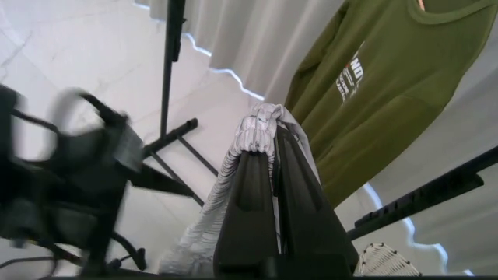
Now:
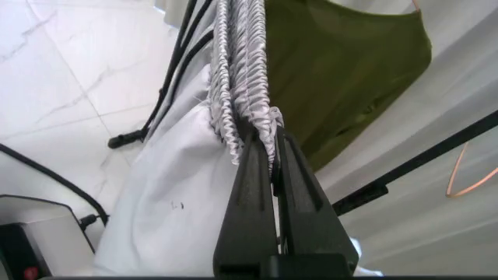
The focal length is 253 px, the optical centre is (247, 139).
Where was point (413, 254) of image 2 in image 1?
[478, 225]
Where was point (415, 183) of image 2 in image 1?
[472, 146]
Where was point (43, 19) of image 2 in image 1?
[21, 42]
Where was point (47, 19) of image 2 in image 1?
[25, 41]
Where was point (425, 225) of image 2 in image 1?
[489, 192]
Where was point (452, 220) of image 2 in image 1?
out of view
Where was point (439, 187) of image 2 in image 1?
out of view
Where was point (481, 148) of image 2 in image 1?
out of view
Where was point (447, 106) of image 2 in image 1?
out of view
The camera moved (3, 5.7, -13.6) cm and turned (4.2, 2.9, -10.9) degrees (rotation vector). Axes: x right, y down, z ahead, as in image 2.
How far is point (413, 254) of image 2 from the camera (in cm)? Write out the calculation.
Match in image 1: (478, 225)
Lens distortion: small
With the camera's turn undone = (478, 225) rotated by (-4.2, -2.9, 10.9) degrees = (441, 283)
Parallax in y = 283 - 254 = 29 px
Pixels from centre = 283 - 139 = 144 px
Depth = (focal length * move down - pixels from centre * move ahead) / parallax = (253 * 5.7 - 144 * (-13.6)) / 29 = (1442.1 - (-1958.4)) / 29 = 3400.5 / 29 = 117.3 cm
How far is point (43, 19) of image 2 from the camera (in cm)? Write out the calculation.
Match in image 1: (21, 42)
Lens distortion: small
With the camera's turn undone = (21, 42) rotated by (-4.2, -2.9, 10.9) degrees = (26, 17)
Parallax in x = 26 - 43 = -17 px
Pixels from centre = 26 - 247 = -221 px
Depth = (focal length * move right - pixels from centre * move ahead) / parallax = (253 * 3 - (-221) * (-13.6)) / (-17) = (759 - 3005.6) / (-17) = -2246.6 / (-17) = 132.2 cm
